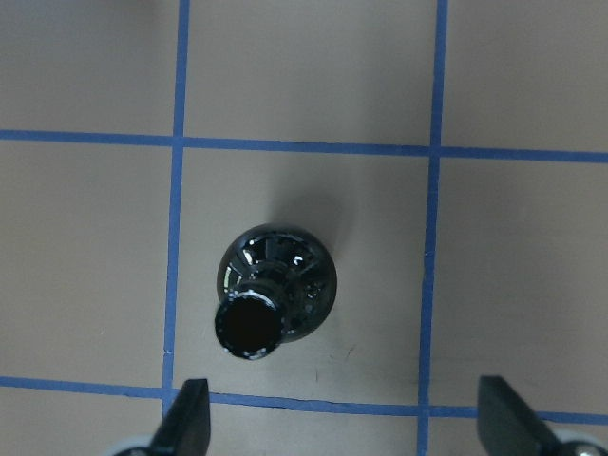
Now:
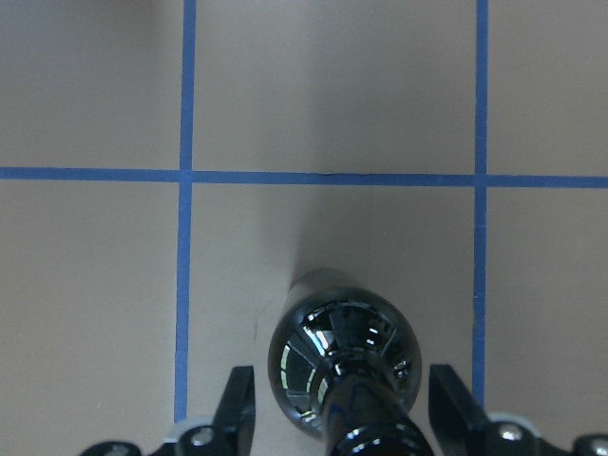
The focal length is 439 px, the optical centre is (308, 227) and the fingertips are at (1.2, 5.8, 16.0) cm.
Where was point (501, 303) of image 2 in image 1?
[449, 261]
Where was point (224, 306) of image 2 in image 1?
[208, 253]
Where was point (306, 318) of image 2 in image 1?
[247, 243]
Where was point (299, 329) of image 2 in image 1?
[240, 251]
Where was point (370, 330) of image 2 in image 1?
[296, 256]
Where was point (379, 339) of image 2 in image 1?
[302, 264]
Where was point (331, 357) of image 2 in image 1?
[256, 265]
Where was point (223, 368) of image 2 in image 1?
[206, 306]
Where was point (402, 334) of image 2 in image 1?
[322, 265]
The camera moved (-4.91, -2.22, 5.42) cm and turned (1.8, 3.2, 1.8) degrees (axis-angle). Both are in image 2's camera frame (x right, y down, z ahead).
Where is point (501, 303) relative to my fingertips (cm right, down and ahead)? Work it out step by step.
Same point in image 1: (449, 261)
Lens distortion: small
With the camera's turn undone = (449, 261) rotated by (-1.8, -3.2, -1.8) degrees = (424, 270)
Parallax in x = 424 - 501 = -77 px
Pixels from centre = 424 - 308 = 116 px
Depth = (focal length * move right - pixels from centre * move ahead) / parallax = (439 * (-4.91) - 116 * 5.42) / (-77) = (-2155.49 - 628.72) / (-77) = -2784.21 / (-77) = 36.2 cm
Right of the camera = (x - centre x) * depth / focal length = (501 - 308) * 36.2 / 439 = 15.9 cm
Down from the camera = (y - centre y) * depth / focal length = (303 - 227) * 36.2 / 439 = 6.3 cm
Offset = (right, down, depth) - fingertips = (15.9, 6.3, 36.2) - (1.2, 5.8, 16.0) = (14.7, 0.5, 20.2) cm
Between the fingers? no
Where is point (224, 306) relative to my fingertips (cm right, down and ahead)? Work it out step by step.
Same point in image 1: (208, 253)
Lens distortion: small
With the camera's turn undone = (208, 253) rotated by (-1.8, -3.2, -1.8) degrees = (183, 271)
Parallax in x = 183 - 224 = -41 px
Pixels from centre = 183 - 308 = -125 px
Depth = (focal length * move right - pixels from centre * move ahead) / parallax = (439 * (-4.91) - (-125) * 5.42) / (-41) = (-2155.49 - (-677.5)) / (-41) = -1477.99 / (-41) = 36.0 cm
Right of the camera = (x - centre x) * depth / focal length = (224 - 308) * 36.0 / 439 = -6.9 cm
Down from the camera = (y - centre y) * depth / focal length = (306 - 227) * 36.0 / 439 = 6.5 cm
Offset = (right, down, depth) - fingertips = (-6.9, 6.5, 36.0) - (1.2, 5.8, 16.0) = (-8.1, 0.7, 20.0) cm
Between the fingers? no
